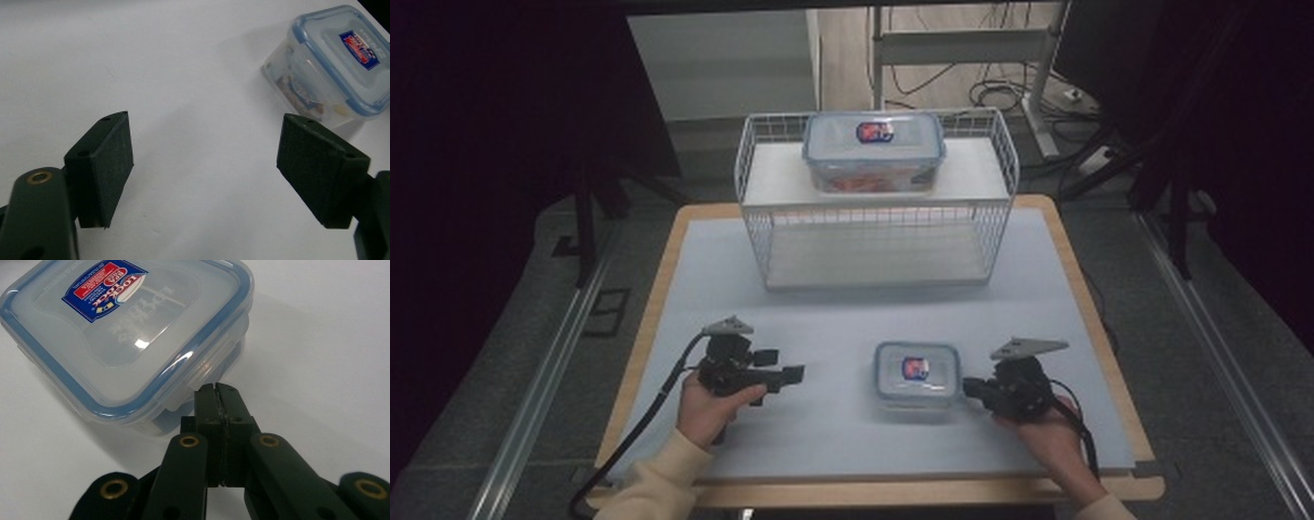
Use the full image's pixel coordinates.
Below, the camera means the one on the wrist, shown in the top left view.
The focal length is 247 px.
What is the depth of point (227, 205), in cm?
14.9
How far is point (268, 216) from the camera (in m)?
0.157
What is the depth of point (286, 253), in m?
0.150
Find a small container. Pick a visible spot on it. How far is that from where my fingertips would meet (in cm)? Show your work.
Where the fingertips would meet: at (200, 125), depth ≈ 10.8 cm
Small container: at (340, 63), depth ≈ 17.9 cm
Ahead = object depth − fingertip depth = 17.9 − 10.8 = 7.1 cm
Right of the fingertips ≈ 10.6 cm
Down from the fingertips ≈ -4.9 cm
Straight-line distance = √(ahead² + right² + down²) = √(7.1² + 10.6² + (-4.9)²) = 13.7 cm
